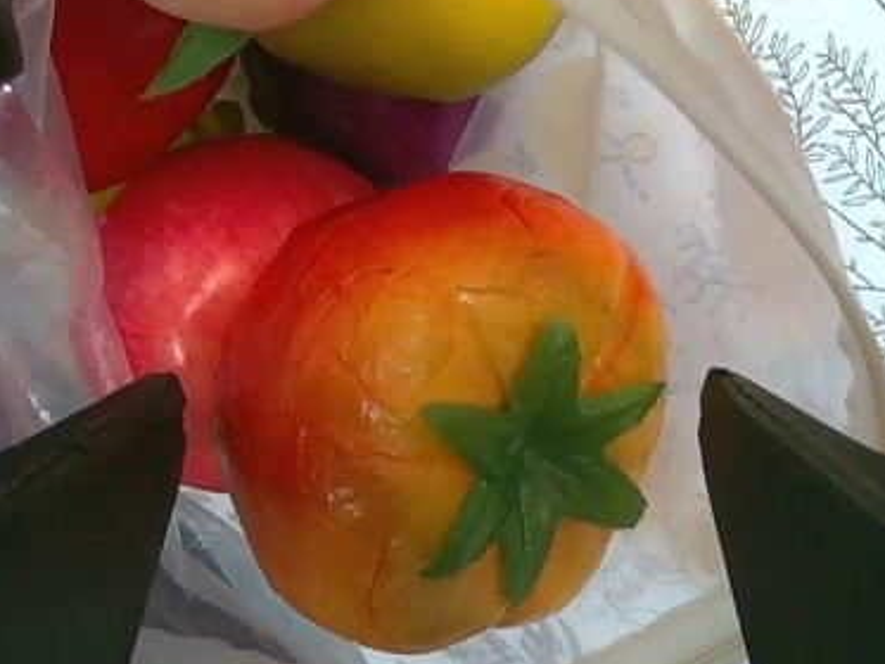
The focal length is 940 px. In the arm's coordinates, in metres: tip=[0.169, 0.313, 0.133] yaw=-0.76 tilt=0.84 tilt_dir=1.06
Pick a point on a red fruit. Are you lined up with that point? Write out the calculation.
Red fruit: at (181, 295)
Spot straight below the gripper: (440, 395)
Gap right in the picture ≈ -0.058 m
Gap up in the picture ≈ 0.013 m
Picture right, in the arm's axes = (cos(yaw), sin(yaw)) = (cos(-0.76), sin(-0.76)) = (0.725, -0.689)
Picture up, in the arm's axes = (-sin(yaw), cos(yaw)) = (0.689, 0.725)
Move = gap right * picture right + gap up * picture up = -0.058 * (0.725, -0.689) + 0.013 * (0.689, 0.725) = (-0.033, 0.049) m
Target = tip + move = (0.169, 0.313) + (-0.033, 0.049) = (0.136, 0.362) m
Length of the move = sqrt((-0.033)^2 + 0.049^2) = 0.059 m
Lined up (within 0.02 m)? 0.059 >= 0.02, so no
